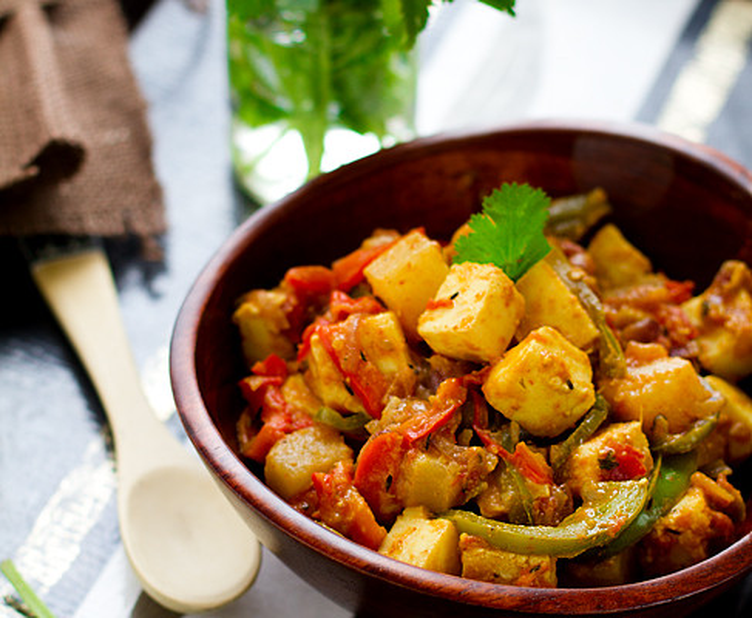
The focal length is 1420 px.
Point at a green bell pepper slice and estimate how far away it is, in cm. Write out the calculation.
Pixel: (570, 529)
Edges: (460, 532), (644, 505)
Size in the image = √((644 - 460)² + (532 - 505)²) = 186 px
Actual size ≈ 4.5 cm
Distance from the camera = focal length · actual size / size in the image = 1420 · 4.5 / 186 = 34.4 cm
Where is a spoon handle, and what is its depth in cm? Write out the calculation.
Pixel: (102, 348)
Edges: (64, 255), (149, 462)
Size in the image = √((149 - 64)² + (462 - 255)²) = 224 px
Actual size ≈ 7.2 cm
Distance from the camera = focal length · actual size / size in the image = 1420 · 7.2 / 224 = 45.6 cm
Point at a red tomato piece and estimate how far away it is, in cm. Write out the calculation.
Pixel: (355, 363)
Edges: (332, 325), (380, 416)
Size in the image = √((380 - 332)² + (416 - 325)²) = 103 px
Actual size ≈ 2.7 cm
Distance from the camera = focal length · actual size / size in the image = 1420 · 2.7 / 103 = 37.2 cm
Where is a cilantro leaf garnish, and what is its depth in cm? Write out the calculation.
Pixel: (508, 230)
Edges: (479, 263), (542, 192)
Size in the image = √((542 - 479)² + (263 - 192)²) = 95 px
Actual size ≈ 2.5 cm
Distance from the camera = focal length · actual size / size in the image = 1420 · 2.5 / 95 = 37.4 cm
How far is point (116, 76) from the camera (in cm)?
54.2
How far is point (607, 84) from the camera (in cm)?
58.1
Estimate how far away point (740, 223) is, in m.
0.410
